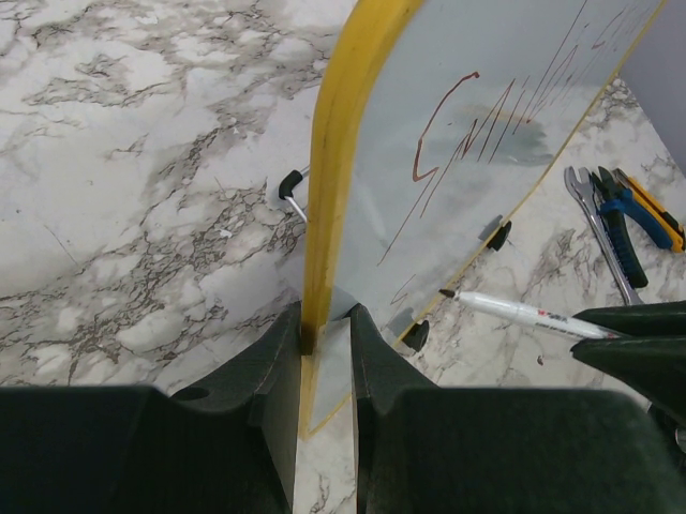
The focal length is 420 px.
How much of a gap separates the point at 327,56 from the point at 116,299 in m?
0.280

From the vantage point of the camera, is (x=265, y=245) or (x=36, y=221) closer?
(x=36, y=221)

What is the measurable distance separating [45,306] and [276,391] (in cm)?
23.6

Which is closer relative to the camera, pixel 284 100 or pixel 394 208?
pixel 394 208

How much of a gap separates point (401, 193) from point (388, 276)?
0.174ft

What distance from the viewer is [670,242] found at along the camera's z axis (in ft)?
1.774

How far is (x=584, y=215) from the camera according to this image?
0.498m

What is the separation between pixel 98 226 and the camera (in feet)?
0.887

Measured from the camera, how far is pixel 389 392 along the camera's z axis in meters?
0.076

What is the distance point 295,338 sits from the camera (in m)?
0.116

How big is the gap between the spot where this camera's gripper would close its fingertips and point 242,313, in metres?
0.163

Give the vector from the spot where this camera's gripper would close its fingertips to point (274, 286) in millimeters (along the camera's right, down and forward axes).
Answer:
(-46, -1, 163)

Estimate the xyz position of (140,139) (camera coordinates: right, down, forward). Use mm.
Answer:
(-146, -87, 296)

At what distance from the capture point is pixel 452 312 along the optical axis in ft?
1.240

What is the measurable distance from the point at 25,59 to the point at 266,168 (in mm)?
172

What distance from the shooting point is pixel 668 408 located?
19.7cm

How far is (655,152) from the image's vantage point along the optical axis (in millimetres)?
610

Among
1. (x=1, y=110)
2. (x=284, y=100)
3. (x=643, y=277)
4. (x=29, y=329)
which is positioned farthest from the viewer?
(x=643, y=277)

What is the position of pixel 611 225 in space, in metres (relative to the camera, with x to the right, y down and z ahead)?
(0.319, -0.044, 0.502)

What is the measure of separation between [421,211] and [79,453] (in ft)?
0.408

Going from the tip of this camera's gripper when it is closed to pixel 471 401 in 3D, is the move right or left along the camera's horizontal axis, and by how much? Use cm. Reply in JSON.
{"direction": "right", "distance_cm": 1.7}

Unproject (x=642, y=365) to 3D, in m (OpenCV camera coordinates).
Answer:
(0.132, 0.046, 0.185)

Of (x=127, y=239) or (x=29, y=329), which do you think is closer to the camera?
(x=29, y=329)

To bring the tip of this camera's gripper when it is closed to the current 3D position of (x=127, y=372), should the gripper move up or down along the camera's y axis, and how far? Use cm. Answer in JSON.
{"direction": "down", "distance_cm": 4.9}

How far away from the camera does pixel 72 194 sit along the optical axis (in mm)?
269

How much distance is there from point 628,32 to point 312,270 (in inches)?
9.68

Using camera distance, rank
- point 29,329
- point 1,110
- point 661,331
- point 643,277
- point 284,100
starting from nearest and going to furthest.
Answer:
point 661,331
point 29,329
point 1,110
point 284,100
point 643,277
